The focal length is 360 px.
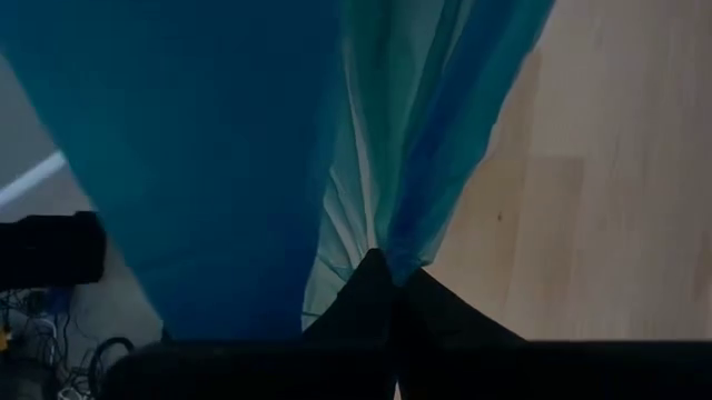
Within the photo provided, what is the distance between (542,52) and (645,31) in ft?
0.244

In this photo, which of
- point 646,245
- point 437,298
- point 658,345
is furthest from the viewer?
point 646,245

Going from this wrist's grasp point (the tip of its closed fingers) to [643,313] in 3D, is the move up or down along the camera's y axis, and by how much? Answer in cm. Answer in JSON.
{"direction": "down", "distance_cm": 6.3}

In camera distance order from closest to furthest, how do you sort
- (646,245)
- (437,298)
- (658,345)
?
(658,345)
(437,298)
(646,245)

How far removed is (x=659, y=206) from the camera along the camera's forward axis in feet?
0.879

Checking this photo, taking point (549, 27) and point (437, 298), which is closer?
point (437, 298)

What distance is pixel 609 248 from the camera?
0.278 meters

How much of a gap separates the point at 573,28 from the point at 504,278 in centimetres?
22.5

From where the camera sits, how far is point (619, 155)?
283mm

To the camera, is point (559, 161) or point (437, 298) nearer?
point (437, 298)

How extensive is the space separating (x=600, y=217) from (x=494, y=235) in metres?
0.081

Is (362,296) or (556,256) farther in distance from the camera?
(556,256)

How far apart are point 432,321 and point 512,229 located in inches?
10.66

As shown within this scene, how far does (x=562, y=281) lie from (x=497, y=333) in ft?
0.889

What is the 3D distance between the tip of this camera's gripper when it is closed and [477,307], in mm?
236

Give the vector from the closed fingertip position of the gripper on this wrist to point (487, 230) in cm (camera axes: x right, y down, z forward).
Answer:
(10.4, 0.5, 20.8)

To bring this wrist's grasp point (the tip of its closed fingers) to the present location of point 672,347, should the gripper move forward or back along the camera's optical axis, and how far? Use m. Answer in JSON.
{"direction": "back", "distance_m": 0.074}

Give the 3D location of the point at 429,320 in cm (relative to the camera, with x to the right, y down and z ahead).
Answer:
(1.3, 2.2, 6.7)

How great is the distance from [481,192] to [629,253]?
11.9 centimetres

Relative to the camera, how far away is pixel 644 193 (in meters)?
0.272

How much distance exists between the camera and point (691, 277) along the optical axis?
255mm

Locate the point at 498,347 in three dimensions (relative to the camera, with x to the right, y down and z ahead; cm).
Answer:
(1.6, 1.7, 4.2)

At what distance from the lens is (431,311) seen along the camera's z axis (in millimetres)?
68

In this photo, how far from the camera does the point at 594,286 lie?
279mm

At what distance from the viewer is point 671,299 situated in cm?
25.8

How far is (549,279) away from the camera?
292mm

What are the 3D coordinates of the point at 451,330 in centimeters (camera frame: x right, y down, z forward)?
(1.6, 2.2, 6.1)
